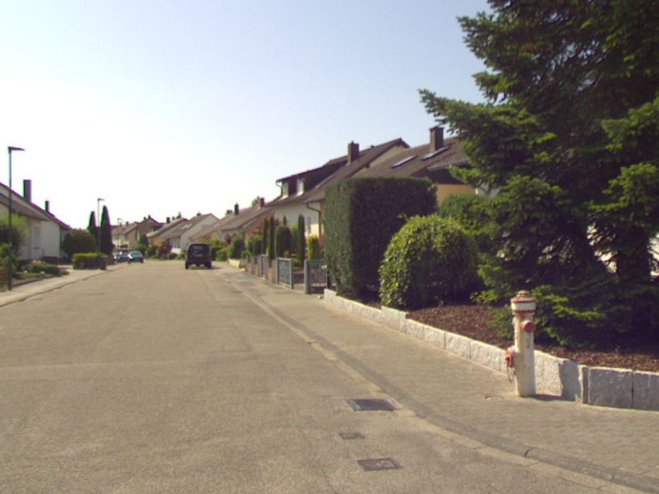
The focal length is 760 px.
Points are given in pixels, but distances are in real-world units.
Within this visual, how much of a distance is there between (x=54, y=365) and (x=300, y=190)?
5013 cm

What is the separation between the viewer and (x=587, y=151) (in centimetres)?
1055

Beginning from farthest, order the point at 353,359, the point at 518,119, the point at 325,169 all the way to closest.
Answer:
the point at 325,169, the point at 353,359, the point at 518,119

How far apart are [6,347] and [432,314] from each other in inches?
284

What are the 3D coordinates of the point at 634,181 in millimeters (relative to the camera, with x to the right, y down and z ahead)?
(3647, -766, 8813)

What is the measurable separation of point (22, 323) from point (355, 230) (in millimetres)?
7468

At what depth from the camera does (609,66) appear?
9.52 metres

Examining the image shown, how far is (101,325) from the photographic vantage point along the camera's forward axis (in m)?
15.7

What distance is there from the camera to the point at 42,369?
33.2 feet

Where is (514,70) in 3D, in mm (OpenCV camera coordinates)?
(2395, -2207, 9572)

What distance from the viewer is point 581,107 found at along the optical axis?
984 cm

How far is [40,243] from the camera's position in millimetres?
64574

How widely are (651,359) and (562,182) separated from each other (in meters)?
2.90

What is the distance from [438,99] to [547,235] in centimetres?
251

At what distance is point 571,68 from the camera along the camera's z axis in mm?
9872

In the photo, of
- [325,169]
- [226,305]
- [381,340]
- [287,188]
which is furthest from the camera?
[325,169]

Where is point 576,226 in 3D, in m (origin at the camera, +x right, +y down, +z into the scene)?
(3.25, -0.25, 9.75)

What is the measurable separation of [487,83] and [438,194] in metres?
5.63

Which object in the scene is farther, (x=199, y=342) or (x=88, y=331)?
(x=88, y=331)

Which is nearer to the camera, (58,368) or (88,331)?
(58,368)

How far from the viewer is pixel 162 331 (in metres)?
14.6

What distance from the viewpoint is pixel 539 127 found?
958 cm

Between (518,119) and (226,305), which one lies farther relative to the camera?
(226,305)
